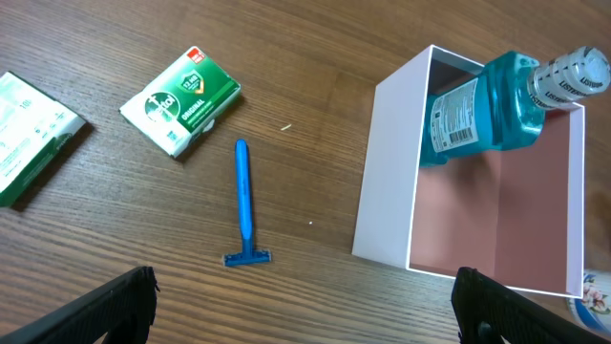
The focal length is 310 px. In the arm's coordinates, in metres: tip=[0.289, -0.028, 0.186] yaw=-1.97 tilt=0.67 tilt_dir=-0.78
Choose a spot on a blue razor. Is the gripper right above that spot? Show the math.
Blue razor: pixel (251, 256)
Spot straight below the gripper: (242, 242)
Offset right in the image ≈ 0.009 m
Offset up in the image ≈ -0.013 m
Image right, in the arm's axes = (cos(yaw), sin(yaw)) = (cos(-1.97), sin(-1.97)) = (-0.389, -0.921)
Image up, in the arm's axes = (-sin(yaw), cos(yaw)) = (0.921, -0.389)
Move = offset right * image right + offset up * image up = 0.009 * (-0.389, -0.921) + (-0.013) * (0.921, -0.389) = (-0.015, -0.003) m
Target = tip + move = (0.289, -0.028) + (-0.015, -0.003) = (0.274, -0.031) m
Length of the move = sqrt((-0.015)^2 + (-0.003)^2) = 0.015 m
Lined up (within 0.02 m)? 0.015 < 0.02, so yes
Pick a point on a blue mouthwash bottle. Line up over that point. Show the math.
Blue mouthwash bottle: pixel (484, 116)
Spot straight below the gripper: (242, 242)
Offset right in the image ≈ 0.185 m
Offset up in the image ≈ 0.107 m
Image right, in the arm's axes = (cos(yaw), sin(yaw)) = (cos(-1.97), sin(-1.97)) = (-0.389, -0.921)
Image up, in the arm's axes = (-sin(yaw), cos(yaw)) = (0.921, -0.389)
Move = offset right * image right + offset up * image up = 0.185 * (-0.389, -0.921) + 0.107 * (0.921, -0.389) = (0.027, -0.212) m
Target = tip + move = (0.289, -0.028) + (0.027, -0.212) = (0.316, -0.240) m
Length of the move = sqrt(0.027^2 + (-0.212)^2) = 0.214 m
Lined up already (within 0.02 m)? 0.214 >= 0.02, so no
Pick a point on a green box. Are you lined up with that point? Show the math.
Green box: pixel (173, 110)
Spot straight below the gripper: (242, 242)
Offset right in the image ≈ -0.064 m
Offset up in the image ≈ 0.108 m
Image right, in the arm's axes = (cos(yaw), sin(yaw)) = (cos(-1.97), sin(-1.97)) = (-0.389, -0.921)
Image up, in the arm's axes = (-sin(yaw), cos(yaw)) = (0.921, -0.389)
Move = offset right * image right + offset up * image up = -0.064 * (-0.389, -0.921) + 0.108 * (0.921, -0.389) = (0.124, 0.017) m
Target = tip + move = (0.289, -0.028) + (0.124, 0.017) = (0.413, -0.011) m
Length of the move = sqrt(0.124^2 + 0.017^2) = 0.125 m
Lined up (within 0.02 m)? 0.125 >= 0.02, so no
